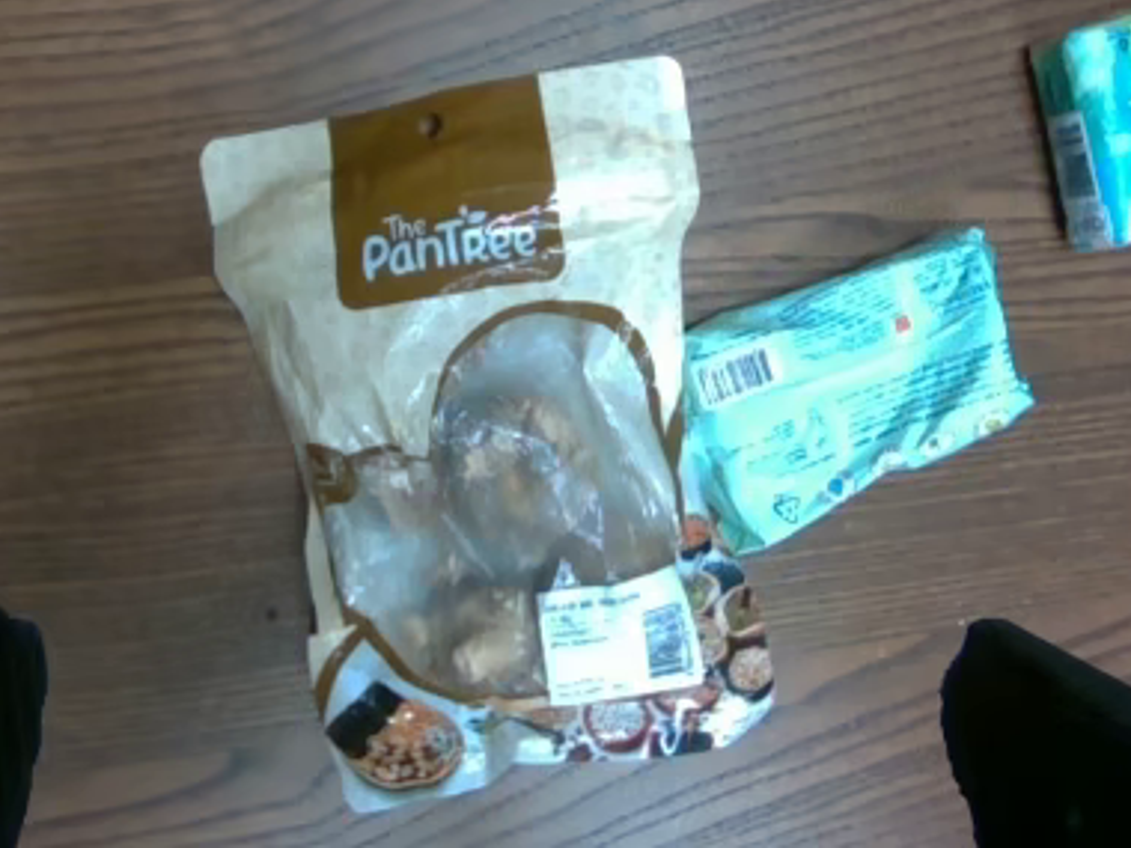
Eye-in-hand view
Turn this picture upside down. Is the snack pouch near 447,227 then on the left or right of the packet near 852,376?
right
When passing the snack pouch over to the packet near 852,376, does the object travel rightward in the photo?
yes
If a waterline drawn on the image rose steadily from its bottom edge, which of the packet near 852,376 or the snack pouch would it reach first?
the packet
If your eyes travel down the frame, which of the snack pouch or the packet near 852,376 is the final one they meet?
the packet
